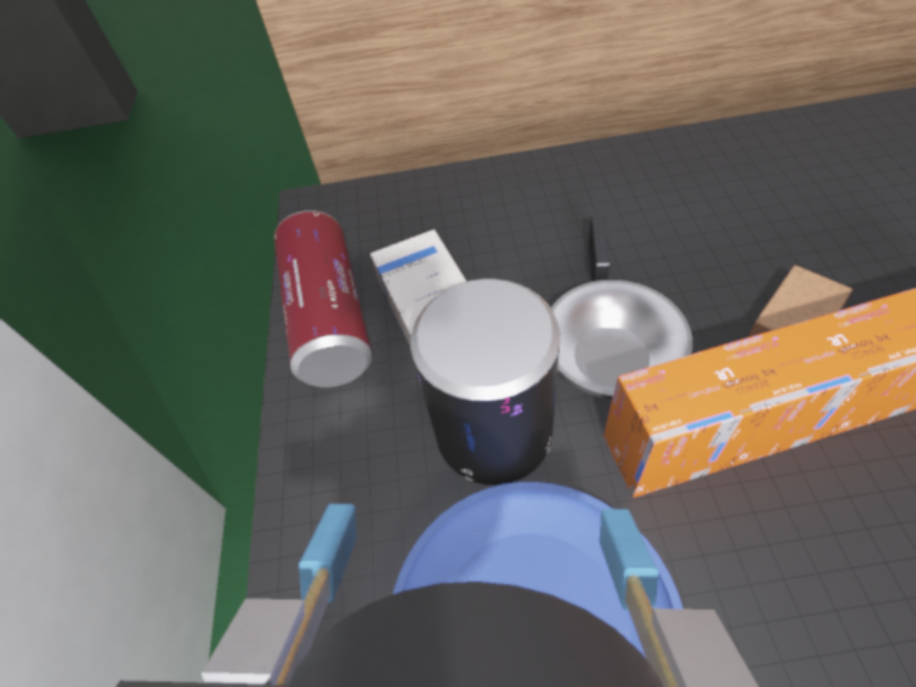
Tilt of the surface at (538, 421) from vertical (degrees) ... 0
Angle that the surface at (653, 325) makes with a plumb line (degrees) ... 45
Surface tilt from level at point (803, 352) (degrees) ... 0
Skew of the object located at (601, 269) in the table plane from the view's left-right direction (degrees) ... 86
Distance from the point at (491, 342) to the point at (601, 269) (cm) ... 16.7
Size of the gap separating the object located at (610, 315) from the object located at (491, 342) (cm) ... 1.4
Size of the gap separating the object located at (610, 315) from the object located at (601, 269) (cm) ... 1.4
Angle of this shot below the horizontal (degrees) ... 54
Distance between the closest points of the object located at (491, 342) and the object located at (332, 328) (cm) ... 5.7
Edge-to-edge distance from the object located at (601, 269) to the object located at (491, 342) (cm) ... 10.0
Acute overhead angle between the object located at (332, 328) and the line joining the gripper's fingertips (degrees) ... 73
